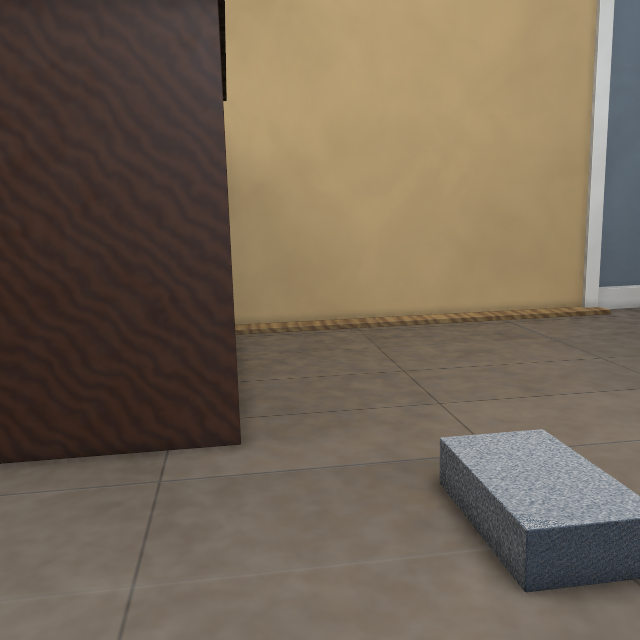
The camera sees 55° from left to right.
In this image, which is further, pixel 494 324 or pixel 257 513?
pixel 494 324

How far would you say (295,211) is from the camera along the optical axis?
2329mm

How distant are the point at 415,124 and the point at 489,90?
32.0cm

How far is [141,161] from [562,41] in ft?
6.450

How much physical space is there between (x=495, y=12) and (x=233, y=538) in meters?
2.212

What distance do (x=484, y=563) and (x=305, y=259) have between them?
1.699 metres

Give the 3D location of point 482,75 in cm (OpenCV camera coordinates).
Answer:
(62.4, -93.9, 234.4)

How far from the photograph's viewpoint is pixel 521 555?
0.720 metres

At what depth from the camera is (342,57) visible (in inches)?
88.87

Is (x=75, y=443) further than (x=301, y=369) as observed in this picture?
No

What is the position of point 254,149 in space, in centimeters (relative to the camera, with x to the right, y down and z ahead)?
(-24.3, -63.3, 226.8)

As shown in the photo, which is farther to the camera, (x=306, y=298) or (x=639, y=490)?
(x=306, y=298)

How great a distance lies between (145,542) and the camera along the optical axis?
851mm

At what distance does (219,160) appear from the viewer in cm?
110.1

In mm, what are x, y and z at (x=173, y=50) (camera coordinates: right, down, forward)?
(-254, -467, 1059)

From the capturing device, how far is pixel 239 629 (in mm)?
668

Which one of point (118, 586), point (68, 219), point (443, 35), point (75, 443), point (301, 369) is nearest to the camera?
point (118, 586)

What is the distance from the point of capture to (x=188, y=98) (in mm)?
1076

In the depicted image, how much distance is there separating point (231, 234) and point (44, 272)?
1.251 m

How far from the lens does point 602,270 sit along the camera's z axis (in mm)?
2724

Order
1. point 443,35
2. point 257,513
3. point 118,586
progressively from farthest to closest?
point 443,35, point 257,513, point 118,586

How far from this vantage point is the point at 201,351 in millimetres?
1156

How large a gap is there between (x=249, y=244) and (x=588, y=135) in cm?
142.3
